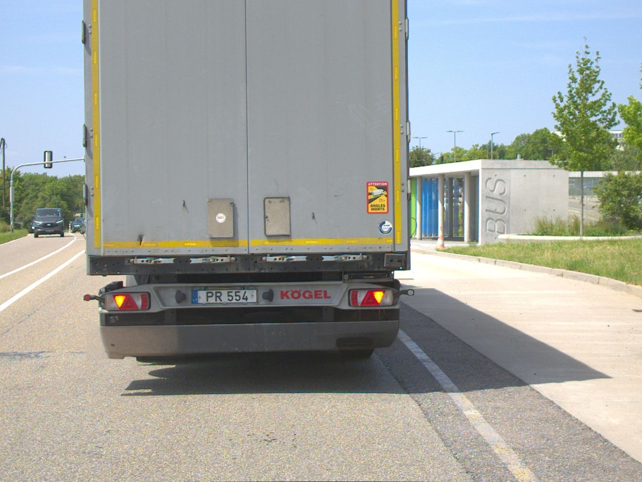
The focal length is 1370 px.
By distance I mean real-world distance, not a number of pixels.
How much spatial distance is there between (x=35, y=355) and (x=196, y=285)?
7.84 ft

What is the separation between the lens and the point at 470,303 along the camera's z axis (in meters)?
21.5

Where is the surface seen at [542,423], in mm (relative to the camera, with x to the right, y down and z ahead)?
(1568, 1286, 9735)

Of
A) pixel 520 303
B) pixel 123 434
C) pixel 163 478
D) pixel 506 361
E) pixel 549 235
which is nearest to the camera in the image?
pixel 163 478

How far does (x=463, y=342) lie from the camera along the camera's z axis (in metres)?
15.3

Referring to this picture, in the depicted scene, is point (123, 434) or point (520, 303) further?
point (520, 303)

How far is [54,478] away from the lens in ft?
25.7

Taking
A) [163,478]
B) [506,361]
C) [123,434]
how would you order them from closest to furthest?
1. [163,478]
2. [123,434]
3. [506,361]

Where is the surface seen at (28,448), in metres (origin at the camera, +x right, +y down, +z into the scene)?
(-1.86, 1.31, 8.74)

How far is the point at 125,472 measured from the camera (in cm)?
799

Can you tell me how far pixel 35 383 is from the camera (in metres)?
11.9

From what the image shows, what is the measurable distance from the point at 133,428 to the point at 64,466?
1.37 m

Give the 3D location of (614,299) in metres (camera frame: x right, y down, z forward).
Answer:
(4.76, 0.95, 22.30)

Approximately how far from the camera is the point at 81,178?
34.1ft

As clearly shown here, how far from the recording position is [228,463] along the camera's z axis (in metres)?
8.22

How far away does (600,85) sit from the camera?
142 feet

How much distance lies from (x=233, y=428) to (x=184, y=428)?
13.9 inches

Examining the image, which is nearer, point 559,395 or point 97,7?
point 97,7

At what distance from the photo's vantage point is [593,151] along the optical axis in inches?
1681

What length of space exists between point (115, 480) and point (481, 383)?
4733 millimetres

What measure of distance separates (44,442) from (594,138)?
117 feet

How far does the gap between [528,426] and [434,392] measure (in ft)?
5.70

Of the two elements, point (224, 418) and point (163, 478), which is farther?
point (224, 418)
